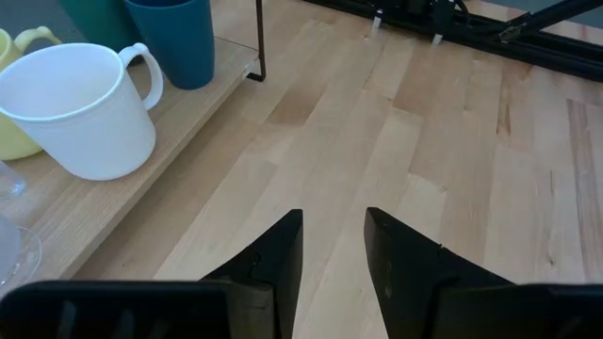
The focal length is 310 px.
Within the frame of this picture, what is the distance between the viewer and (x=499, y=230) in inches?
12.97

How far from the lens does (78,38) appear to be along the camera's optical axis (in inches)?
12.43

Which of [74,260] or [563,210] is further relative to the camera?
[563,210]

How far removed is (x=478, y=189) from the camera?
36.0cm

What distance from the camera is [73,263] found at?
0.790 ft

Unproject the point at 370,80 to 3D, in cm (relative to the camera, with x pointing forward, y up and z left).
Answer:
(46.6, 14.2, -10.2)

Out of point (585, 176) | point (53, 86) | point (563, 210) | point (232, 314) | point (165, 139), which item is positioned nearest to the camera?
point (232, 314)

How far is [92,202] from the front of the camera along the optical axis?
27.1cm

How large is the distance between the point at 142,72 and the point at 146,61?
0.101m

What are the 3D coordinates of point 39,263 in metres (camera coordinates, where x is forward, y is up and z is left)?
(0.237, -0.071, 0.208)

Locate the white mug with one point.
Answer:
[81, 107]

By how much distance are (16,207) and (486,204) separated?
46.8 centimetres

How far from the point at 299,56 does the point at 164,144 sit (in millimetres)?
272

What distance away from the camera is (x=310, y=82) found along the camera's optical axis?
0.454m

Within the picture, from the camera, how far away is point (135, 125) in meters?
0.258

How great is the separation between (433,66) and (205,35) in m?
0.368

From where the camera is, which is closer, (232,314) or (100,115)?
(232,314)

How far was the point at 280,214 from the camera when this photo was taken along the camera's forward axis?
32.5 cm
